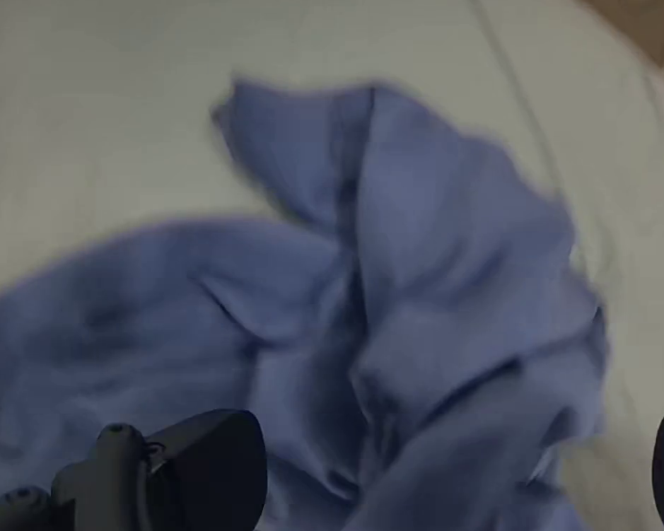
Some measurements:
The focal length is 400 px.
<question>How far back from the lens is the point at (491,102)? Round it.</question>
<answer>32 centimetres from the camera.</answer>
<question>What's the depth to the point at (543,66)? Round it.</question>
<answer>Somewhere near 37 centimetres.</answer>
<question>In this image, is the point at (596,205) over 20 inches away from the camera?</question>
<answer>no</answer>
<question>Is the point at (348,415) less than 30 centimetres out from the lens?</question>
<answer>yes</answer>
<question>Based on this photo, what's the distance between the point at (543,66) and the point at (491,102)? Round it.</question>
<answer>Close to 14 centimetres.</answer>
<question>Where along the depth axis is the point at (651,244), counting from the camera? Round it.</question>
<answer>25 centimetres or so.</answer>
